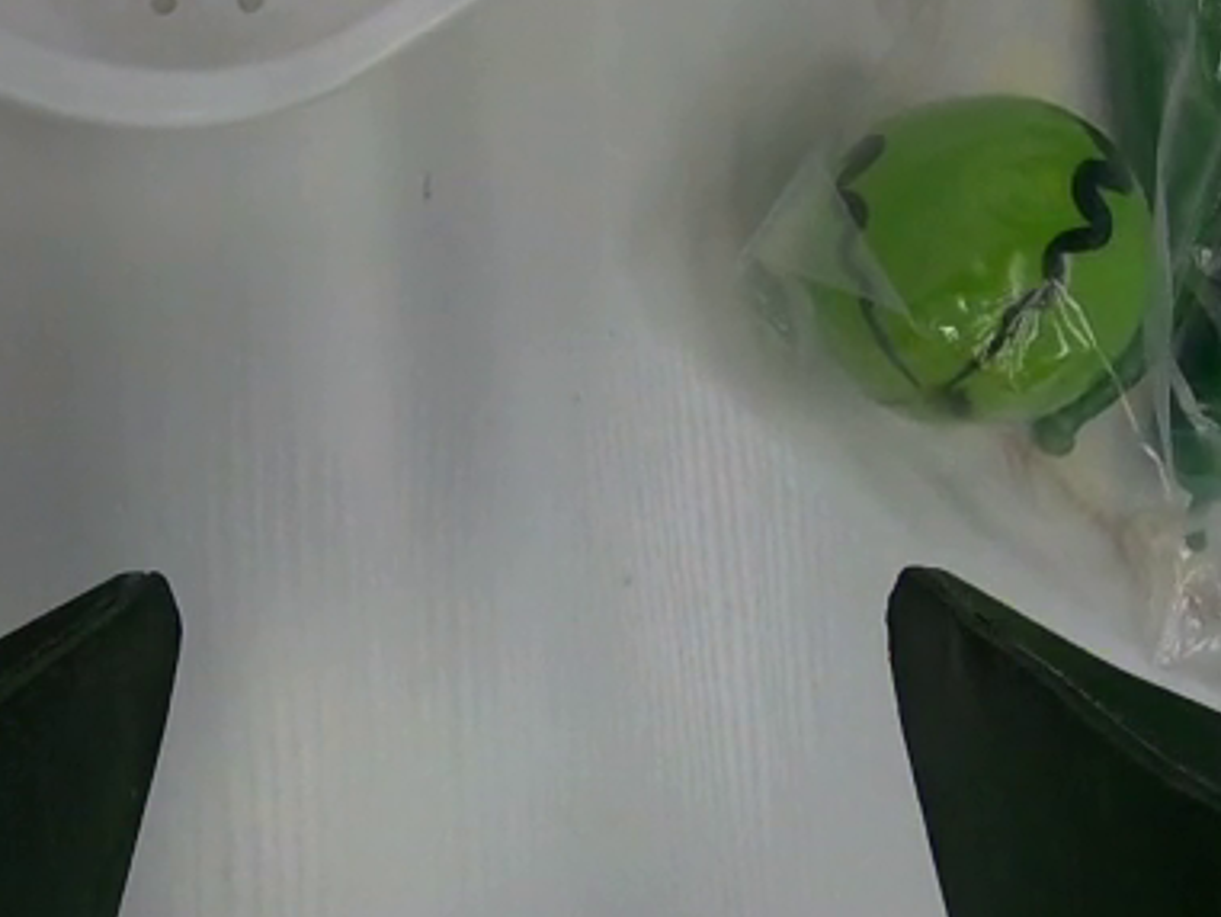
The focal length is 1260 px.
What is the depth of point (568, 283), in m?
0.335
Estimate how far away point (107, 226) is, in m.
0.305
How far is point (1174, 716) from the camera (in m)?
0.098
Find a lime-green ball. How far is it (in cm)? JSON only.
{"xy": [991, 299], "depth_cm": 28.2}
